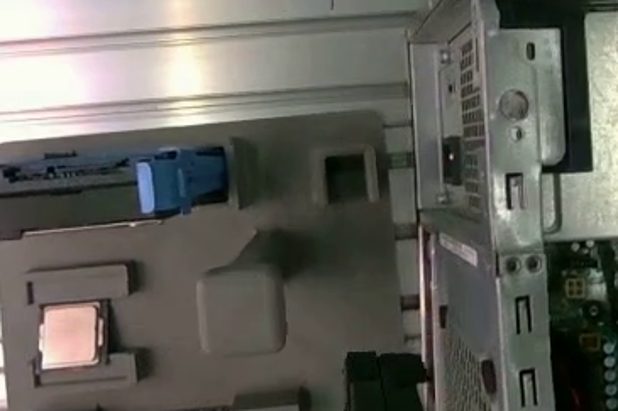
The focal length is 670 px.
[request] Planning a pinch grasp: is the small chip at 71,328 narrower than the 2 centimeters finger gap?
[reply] Nope
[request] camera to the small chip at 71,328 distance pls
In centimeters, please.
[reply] 35.6 centimeters
